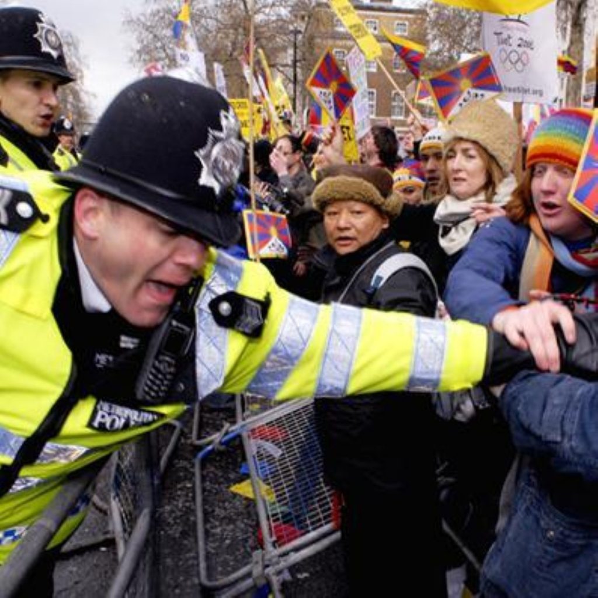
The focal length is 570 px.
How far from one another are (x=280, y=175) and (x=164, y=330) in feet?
16.2

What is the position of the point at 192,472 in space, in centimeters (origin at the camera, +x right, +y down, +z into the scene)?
(-69, 113, 372)

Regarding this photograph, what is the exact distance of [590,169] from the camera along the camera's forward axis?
61.7 inches

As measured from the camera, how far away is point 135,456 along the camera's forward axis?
168 centimetres

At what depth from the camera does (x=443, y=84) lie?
4.15 m

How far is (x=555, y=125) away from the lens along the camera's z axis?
1.80 m

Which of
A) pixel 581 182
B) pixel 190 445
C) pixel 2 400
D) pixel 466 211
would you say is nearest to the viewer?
pixel 2 400

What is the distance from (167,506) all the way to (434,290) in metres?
2.10

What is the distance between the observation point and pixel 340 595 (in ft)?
8.94

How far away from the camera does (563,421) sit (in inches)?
48.9

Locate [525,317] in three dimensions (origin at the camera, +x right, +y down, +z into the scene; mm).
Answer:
(551, 46, 1390)

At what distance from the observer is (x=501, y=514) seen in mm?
1718

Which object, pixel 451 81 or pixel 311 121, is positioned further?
pixel 311 121

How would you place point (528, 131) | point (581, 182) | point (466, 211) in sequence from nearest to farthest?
point (581, 182) → point (466, 211) → point (528, 131)

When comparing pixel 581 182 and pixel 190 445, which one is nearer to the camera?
pixel 581 182

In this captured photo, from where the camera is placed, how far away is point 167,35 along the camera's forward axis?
40.7 m

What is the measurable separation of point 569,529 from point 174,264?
115cm

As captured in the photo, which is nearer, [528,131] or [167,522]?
[167,522]

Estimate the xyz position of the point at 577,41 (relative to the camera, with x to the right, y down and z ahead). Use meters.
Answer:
(6.39, -5.90, 13.09)

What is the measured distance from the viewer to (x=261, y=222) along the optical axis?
400 centimetres

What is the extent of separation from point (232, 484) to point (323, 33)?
40.6 m

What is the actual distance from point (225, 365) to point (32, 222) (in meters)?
0.54

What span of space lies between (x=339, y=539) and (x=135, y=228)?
1.91 meters
